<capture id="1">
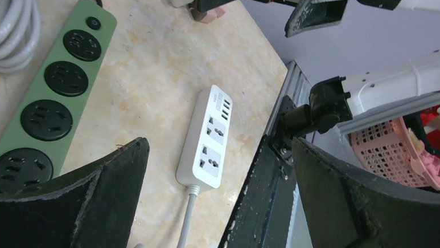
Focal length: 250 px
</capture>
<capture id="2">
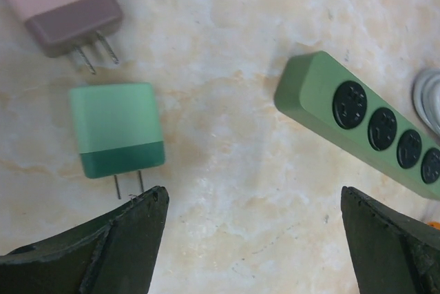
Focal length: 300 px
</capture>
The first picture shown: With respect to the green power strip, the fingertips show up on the right side of the frame.
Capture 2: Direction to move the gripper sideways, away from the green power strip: left.
